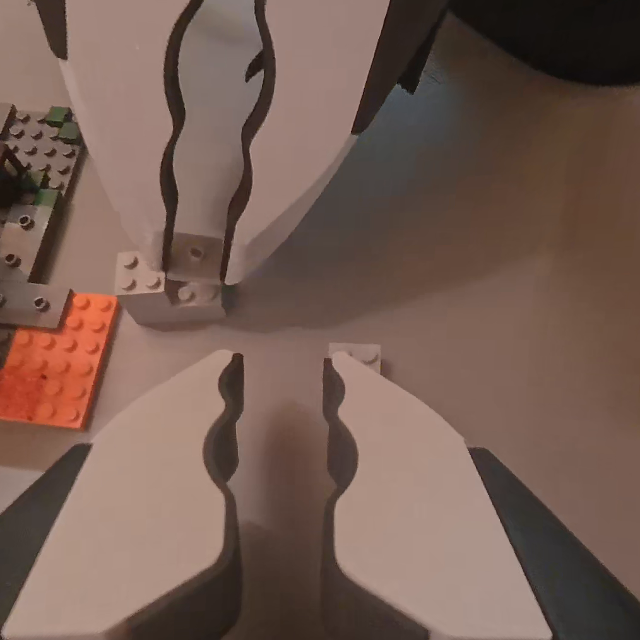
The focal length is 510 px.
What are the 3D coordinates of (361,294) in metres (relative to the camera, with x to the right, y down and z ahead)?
(0.014, -0.007, 0.180)

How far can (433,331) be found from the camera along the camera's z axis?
173 millimetres

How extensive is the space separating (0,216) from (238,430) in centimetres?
12.4

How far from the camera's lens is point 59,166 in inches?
7.92

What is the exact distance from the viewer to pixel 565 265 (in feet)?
0.602

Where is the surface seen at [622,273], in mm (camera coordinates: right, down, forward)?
(100, -13, 182)

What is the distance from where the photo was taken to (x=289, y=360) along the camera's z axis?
0.554 ft

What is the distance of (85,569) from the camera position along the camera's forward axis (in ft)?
0.208

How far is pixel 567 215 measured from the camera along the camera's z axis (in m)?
0.193

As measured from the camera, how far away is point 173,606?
60mm

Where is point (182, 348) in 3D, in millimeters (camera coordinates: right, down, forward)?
(-48, 11, 171)

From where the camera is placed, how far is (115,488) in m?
0.078

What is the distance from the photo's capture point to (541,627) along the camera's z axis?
0.200 feet
